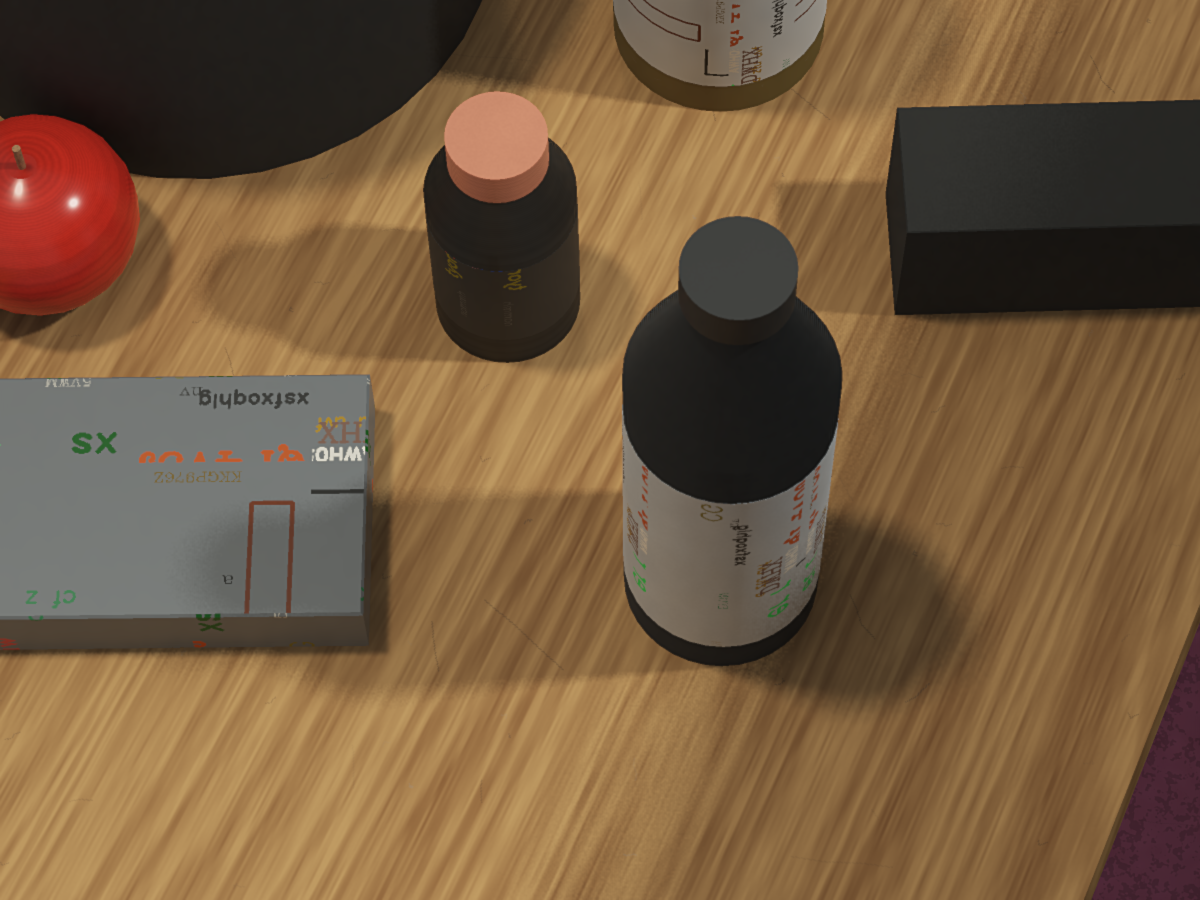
the point at (331,522) distance from viewpoint ... 95 centimetres
true distance the bottle @ (728,449) to the point at (971,32) ... 28 centimetres
depth of the point at (510,576) ... 97 centimetres
camera-to-bottle @ (728,449) distance ... 83 centimetres
point-to-point distance the point at (331,522)–the point at (179,175) ... 15 centimetres
greater camera distance (the point at (656,308), the point at (100,261)) ... the point at (100,261)
